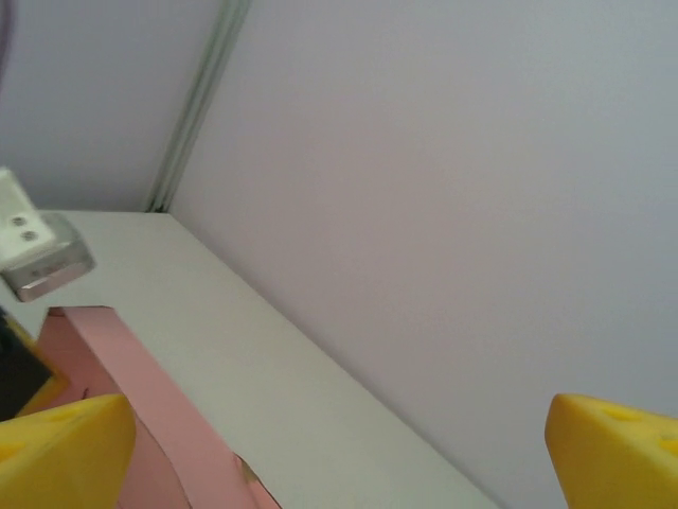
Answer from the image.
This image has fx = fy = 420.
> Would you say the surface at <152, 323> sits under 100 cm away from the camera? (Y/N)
Y
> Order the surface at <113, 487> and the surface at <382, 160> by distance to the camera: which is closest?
surface at <113, 487>
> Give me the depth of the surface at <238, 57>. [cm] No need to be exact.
80
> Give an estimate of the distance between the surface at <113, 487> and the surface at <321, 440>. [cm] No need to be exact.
48
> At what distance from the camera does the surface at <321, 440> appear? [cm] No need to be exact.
52
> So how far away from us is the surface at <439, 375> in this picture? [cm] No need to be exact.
64
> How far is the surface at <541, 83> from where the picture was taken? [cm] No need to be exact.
53
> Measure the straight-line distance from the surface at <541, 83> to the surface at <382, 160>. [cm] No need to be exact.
24
